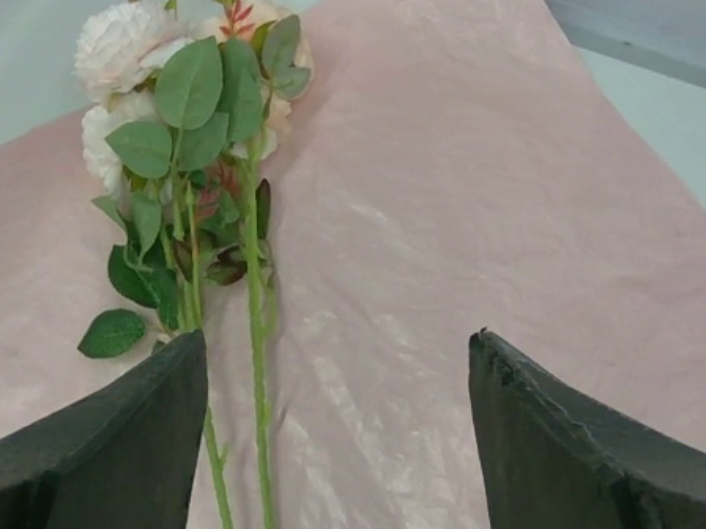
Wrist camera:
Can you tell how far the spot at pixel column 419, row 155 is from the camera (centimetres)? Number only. 44.9
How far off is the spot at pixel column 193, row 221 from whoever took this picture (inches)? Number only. 15.3
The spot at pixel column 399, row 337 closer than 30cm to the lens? No
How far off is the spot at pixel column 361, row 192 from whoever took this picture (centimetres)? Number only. 43.7
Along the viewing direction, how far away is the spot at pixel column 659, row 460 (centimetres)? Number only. 7.9
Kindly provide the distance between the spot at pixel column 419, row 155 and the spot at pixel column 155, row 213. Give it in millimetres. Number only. 174
